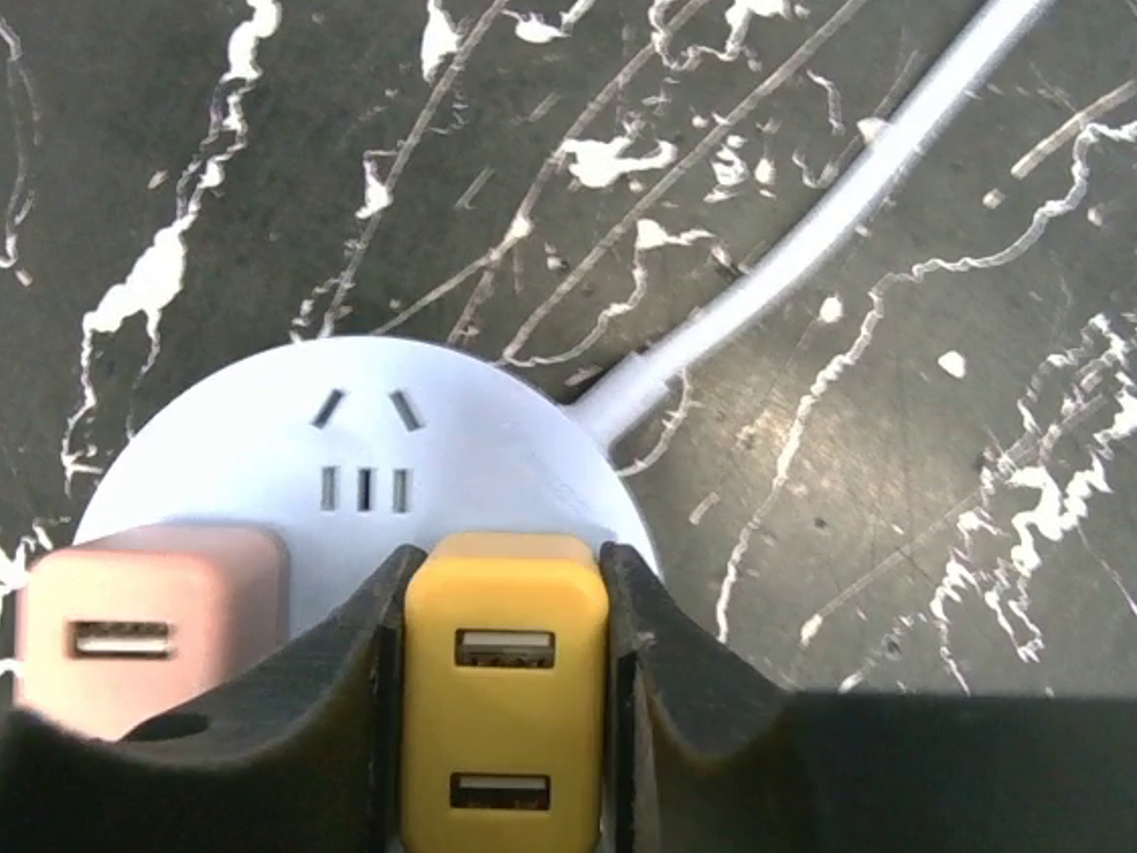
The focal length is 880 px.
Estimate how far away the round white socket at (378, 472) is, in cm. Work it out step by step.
Actual size: about 9.3 cm
Opposite edges: (78, 532), (584, 431)
Apparent size = sqrt((584 - 78)^2 + (532 - 431)^2) = 516 px
Distance from the camera = focal length * actual size / apparent size = 880 * 9.3 / 516 = 15.9 cm
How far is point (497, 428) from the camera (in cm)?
15.4
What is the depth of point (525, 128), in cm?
18.0
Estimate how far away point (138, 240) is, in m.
0.19
